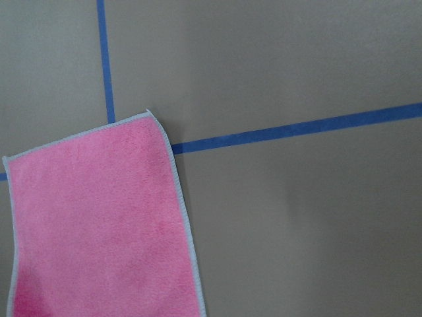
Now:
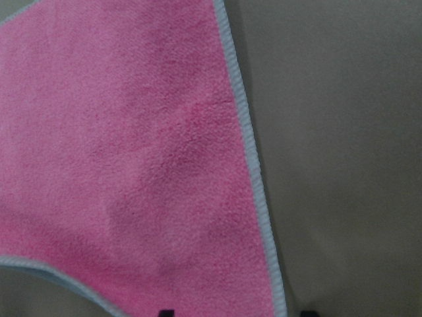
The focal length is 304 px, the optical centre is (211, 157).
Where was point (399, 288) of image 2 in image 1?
out of view
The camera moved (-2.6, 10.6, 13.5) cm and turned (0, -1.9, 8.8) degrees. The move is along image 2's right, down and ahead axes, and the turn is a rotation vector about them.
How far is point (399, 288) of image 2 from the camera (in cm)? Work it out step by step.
In image 1: out of view, so can't triangulate
Depth by eye: about 13.2 cm
